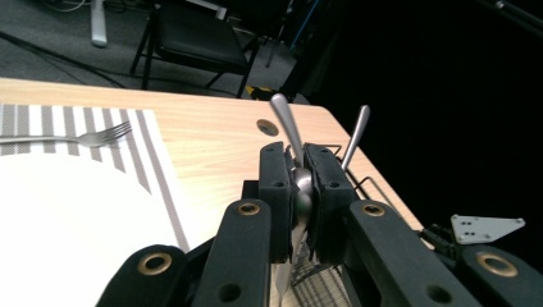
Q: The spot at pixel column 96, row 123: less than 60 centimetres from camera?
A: Yes
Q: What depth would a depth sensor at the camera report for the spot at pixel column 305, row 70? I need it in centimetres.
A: Roughly 173.8 centimetres
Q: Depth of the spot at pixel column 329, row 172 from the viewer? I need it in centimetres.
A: Roughly 9.0 centimetres
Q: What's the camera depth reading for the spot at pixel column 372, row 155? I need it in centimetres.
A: Roughly 143.6 centimetres
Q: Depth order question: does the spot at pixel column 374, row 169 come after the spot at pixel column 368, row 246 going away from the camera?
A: Yes
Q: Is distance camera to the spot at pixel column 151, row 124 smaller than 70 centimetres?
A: Yes
